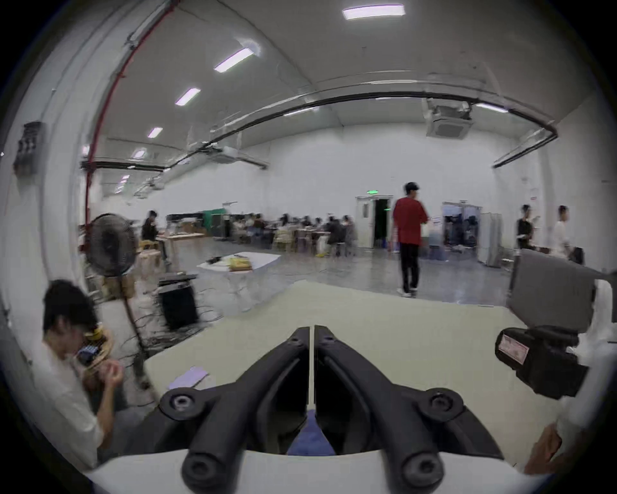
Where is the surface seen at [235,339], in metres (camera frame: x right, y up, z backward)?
(-0.358, -0.449, -0.774)

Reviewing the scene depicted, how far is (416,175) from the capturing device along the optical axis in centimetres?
578.7

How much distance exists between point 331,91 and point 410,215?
470.6 cm

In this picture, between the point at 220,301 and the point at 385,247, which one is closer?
the point at 220,301

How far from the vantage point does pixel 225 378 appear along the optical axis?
0.52 metres

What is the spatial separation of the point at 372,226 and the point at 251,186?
6.50m

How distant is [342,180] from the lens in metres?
7.10

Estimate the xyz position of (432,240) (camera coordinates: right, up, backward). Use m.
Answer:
(4.341, 0.254, -5.492)

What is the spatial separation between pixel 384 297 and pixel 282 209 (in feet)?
25.39

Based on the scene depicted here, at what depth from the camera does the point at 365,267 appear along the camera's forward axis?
4.29 metres

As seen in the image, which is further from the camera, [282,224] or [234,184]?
[234,184]

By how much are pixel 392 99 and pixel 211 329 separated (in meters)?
7.11

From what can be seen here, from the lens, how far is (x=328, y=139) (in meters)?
7.07

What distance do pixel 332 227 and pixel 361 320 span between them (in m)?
4.13

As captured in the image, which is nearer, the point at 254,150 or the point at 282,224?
the point at 282,224

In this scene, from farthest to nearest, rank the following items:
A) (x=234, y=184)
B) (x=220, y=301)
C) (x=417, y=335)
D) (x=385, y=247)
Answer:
(x=234, y=184)
(x=385, y=247)
(x=220, y=301)
(x=417, y=335)

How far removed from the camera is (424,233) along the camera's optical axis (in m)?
5.83

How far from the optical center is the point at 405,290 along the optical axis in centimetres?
271.5

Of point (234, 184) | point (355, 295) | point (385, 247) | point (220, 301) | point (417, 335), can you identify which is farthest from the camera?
point (234, 184)

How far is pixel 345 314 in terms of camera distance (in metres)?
1.09

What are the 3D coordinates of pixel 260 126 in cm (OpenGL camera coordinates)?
(-213.2, 535.7, -675.9)

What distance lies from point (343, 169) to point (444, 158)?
4.16 meters

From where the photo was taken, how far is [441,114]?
92.02 inches
